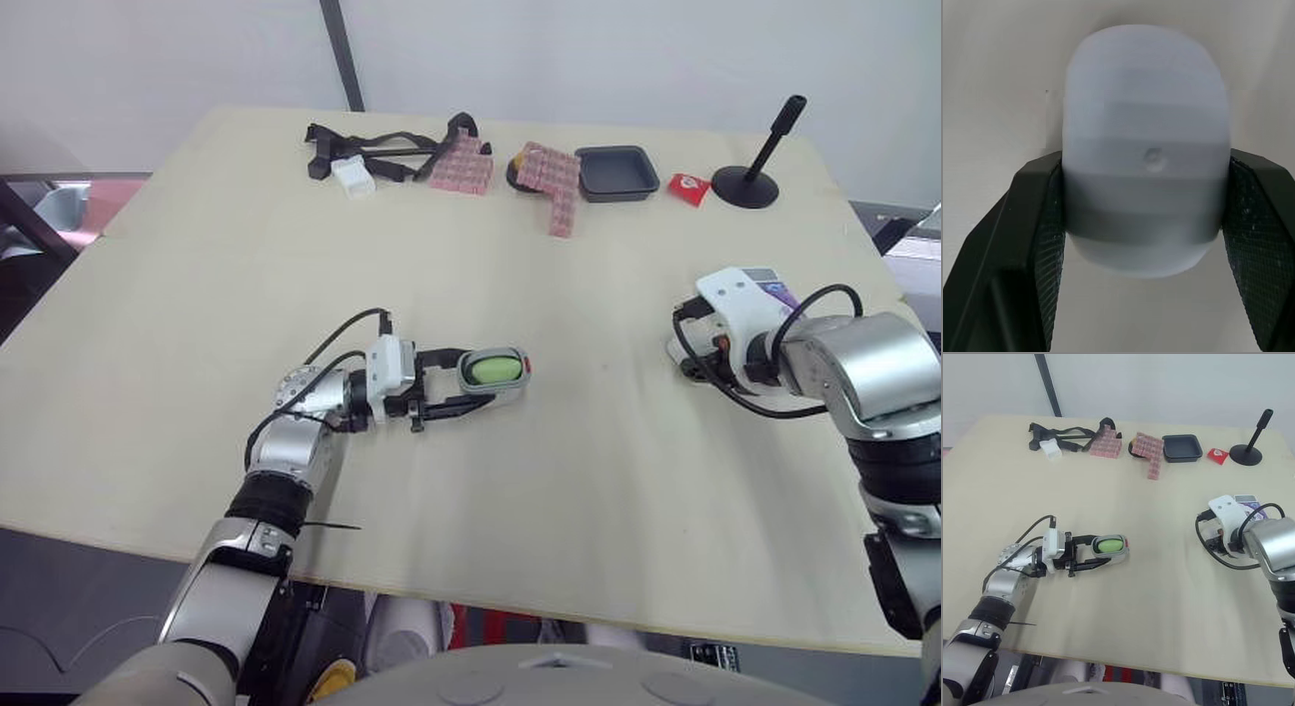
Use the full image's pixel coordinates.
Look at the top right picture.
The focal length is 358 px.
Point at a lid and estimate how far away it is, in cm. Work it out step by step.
Position in the image: (1147, 198)
Endpoints: (1146, 26), (1146, 277)
Size in pixels = 277 - 26 = 251 px
True size ~ 6.0 cm
Distance = focal length * true size / size in pixels = 358 * 6.0 / 251 = 8.6 cm
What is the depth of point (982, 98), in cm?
10.2
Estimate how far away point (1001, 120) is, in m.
0.103
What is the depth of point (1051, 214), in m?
0.073
